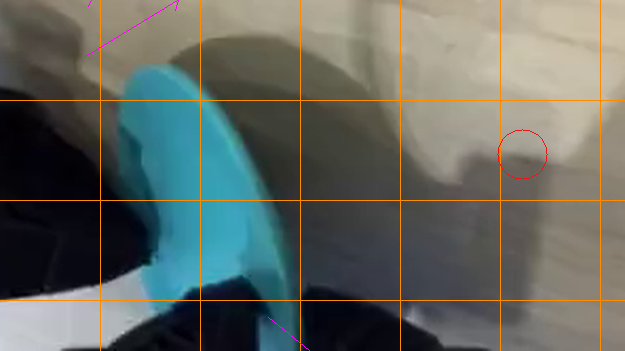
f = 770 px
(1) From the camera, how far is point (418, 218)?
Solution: Approximately 22.3cm
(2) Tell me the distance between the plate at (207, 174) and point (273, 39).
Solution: Approximately 4.4cm
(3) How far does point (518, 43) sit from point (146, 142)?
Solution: Approximately 11.3cm
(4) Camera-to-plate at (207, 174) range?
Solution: Approximately 21.0cm
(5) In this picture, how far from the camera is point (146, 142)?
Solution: Approximately 24.0cm
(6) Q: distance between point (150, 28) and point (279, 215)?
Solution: Approximately 7.0cm
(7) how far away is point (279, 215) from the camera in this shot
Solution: Approximately 24.5cm
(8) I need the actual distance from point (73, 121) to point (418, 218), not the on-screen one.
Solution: Approximately 12.7cm
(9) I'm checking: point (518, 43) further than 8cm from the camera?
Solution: Yes
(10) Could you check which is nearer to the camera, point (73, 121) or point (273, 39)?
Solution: Point (273, 39)
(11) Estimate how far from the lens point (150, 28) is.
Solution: Approximately 24.0cm
